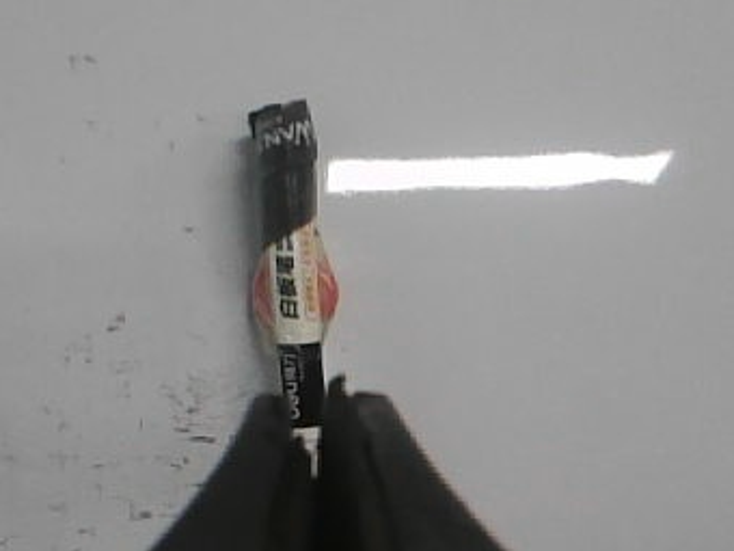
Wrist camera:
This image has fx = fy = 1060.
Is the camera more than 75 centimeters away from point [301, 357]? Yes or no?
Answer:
No.
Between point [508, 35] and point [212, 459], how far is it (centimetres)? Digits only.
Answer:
18.1
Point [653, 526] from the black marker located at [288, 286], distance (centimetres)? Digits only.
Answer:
16.4
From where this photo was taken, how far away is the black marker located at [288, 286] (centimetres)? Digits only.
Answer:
32.9
